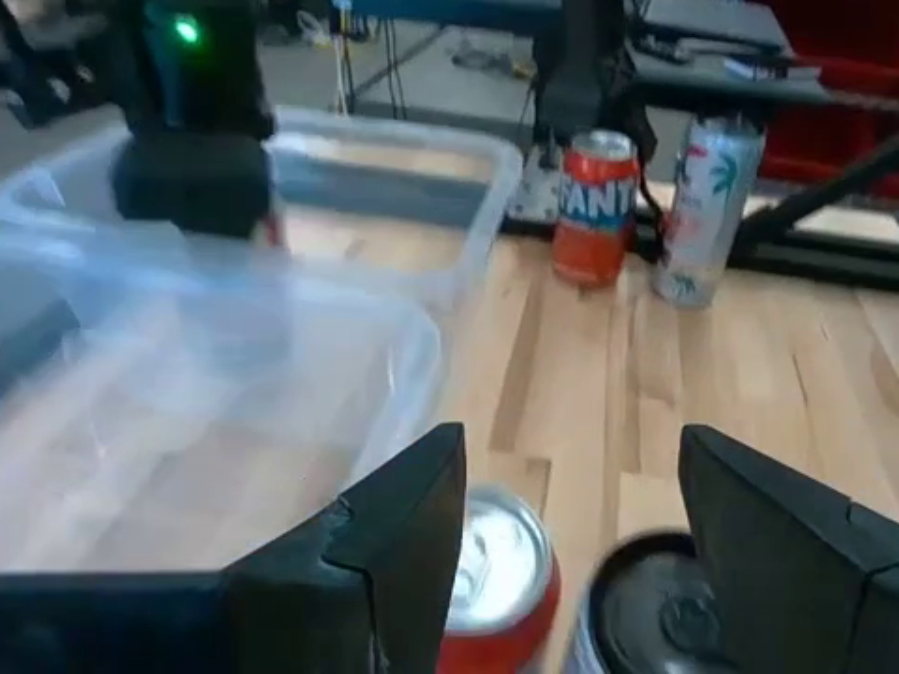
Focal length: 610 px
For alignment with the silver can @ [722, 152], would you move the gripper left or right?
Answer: right
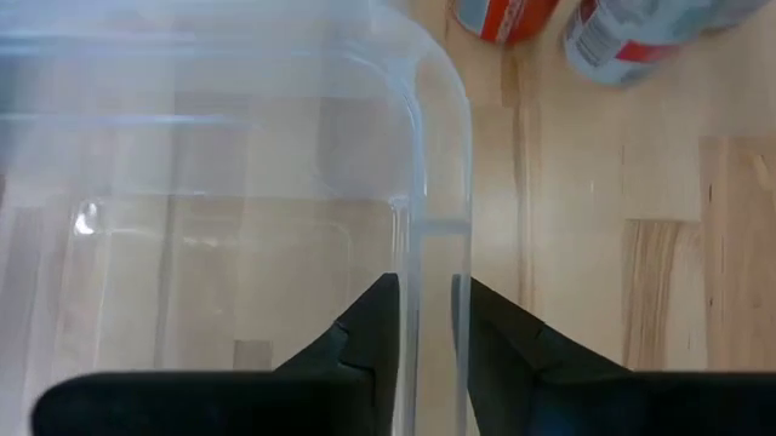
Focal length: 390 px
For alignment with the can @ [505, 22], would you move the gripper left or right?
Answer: right
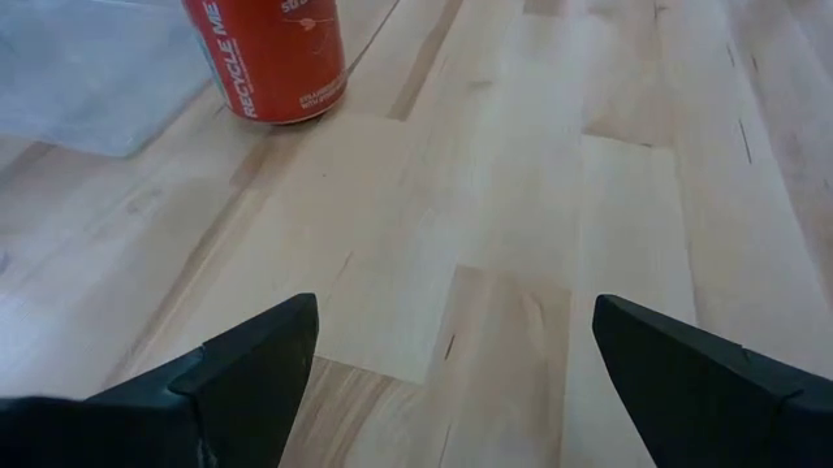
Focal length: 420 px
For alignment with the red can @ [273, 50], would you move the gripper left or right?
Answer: left
